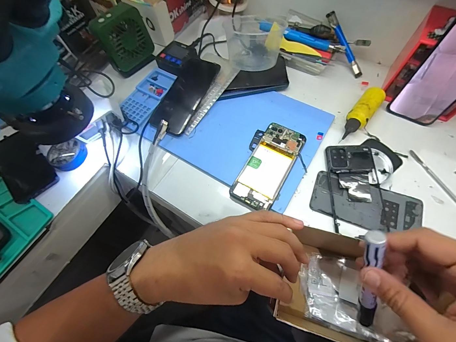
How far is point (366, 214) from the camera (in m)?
0.341
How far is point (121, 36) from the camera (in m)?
0.447
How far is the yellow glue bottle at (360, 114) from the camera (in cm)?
40.2
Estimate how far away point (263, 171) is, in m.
0.368
